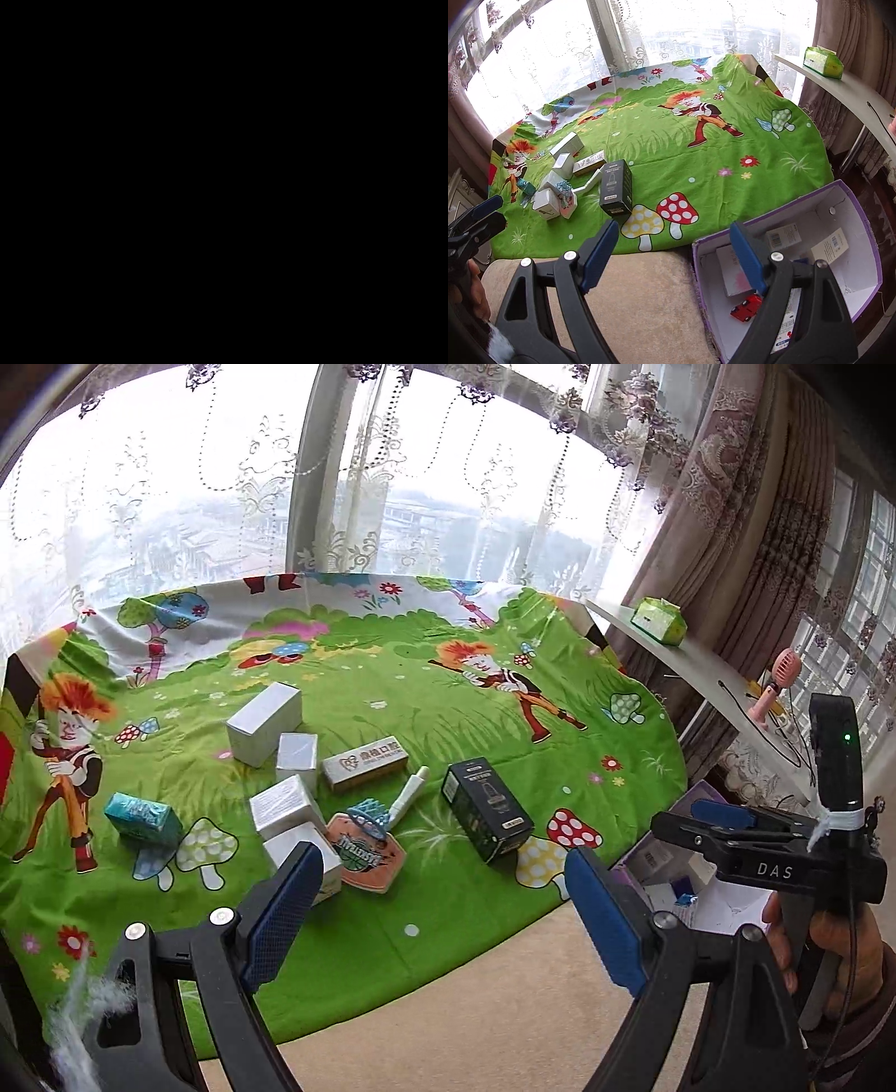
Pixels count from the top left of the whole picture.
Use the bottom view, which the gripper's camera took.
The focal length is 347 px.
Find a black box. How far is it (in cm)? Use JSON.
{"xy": [485, 807], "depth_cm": 27.2}
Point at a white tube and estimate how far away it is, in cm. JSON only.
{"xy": [408, 789], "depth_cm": 29.9}
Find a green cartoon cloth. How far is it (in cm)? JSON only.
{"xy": [391, 699], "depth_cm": 41.5}
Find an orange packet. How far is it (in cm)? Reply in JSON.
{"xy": [365, 851], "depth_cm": 24.4}
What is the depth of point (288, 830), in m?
0.212
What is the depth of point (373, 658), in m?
0.483
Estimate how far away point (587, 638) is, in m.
0.539
